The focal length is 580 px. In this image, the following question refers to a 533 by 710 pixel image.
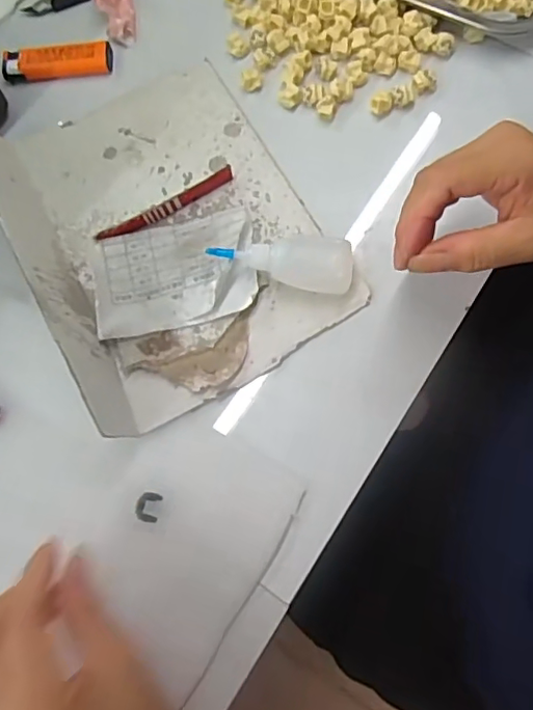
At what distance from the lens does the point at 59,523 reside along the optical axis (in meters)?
0.347

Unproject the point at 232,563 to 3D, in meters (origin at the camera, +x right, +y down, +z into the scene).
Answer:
(-0.018, 0.115, 0.337)

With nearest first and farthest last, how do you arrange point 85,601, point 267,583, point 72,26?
point 85,601 < point 267,583 < point 72,26

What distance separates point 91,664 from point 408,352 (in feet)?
0.753

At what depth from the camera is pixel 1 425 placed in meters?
0.367

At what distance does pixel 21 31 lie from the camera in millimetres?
449

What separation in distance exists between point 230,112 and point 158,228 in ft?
0.342

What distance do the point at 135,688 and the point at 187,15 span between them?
17.70 inches

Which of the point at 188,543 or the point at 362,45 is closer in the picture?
the point at 188,543

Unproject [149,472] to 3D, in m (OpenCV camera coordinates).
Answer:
(-0.068, 0.068, 0.349)

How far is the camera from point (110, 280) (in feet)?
1.233

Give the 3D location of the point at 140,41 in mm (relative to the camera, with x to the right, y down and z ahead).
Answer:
(-98, -245, 435)

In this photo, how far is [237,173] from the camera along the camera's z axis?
39.6cm

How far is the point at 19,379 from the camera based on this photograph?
1.221 feet

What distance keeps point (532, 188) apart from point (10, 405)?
32.2cm

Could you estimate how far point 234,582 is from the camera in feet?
1.094

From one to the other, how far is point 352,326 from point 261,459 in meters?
0.098

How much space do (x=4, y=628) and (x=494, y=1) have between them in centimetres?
47.5

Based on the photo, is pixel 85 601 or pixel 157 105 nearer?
pixel 85 601

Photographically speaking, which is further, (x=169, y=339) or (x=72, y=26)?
(x=72, y=26)

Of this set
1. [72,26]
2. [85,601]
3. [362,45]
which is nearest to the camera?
[85,601]

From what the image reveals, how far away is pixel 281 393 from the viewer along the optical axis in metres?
0.357

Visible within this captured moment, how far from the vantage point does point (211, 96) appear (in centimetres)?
41.3
